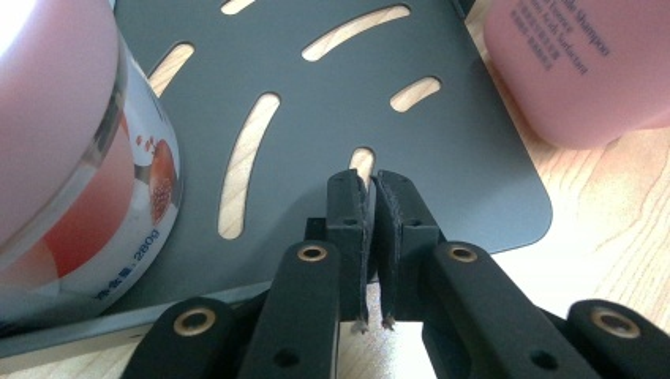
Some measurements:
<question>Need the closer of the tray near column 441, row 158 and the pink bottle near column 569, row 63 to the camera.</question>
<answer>That would be the pink bottle.</answer>
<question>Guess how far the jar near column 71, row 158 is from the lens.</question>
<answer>The jar near column 71, row 158 sits about 55 mm away.</answer>
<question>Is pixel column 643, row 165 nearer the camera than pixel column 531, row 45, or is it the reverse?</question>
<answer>Pixel column 531, row 45, it seems.</answer>
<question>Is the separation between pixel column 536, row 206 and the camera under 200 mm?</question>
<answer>yes</answer>
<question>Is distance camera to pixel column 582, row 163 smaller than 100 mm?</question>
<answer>no</answer>
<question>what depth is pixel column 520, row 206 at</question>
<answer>It's 123 mm away.</answer>
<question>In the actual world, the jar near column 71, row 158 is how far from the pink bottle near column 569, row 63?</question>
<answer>That's roughly 127 mm.</answer>
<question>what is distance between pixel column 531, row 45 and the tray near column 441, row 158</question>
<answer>roughly 46 mm</answer>
